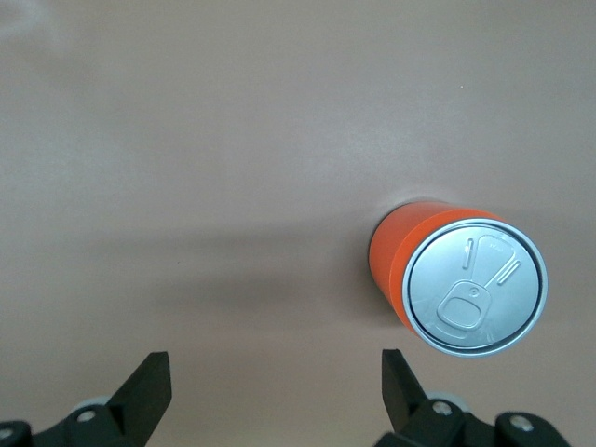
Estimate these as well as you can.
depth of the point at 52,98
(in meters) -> 0.610 m.
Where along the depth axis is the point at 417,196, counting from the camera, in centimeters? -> 59.9 cm.
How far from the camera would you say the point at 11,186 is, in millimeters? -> Roughly 634 mm.
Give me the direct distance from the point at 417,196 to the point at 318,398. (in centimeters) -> The distance is about 40.0 cm.
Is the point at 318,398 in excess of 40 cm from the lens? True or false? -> True
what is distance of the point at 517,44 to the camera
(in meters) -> About 0.562 m from the camera.
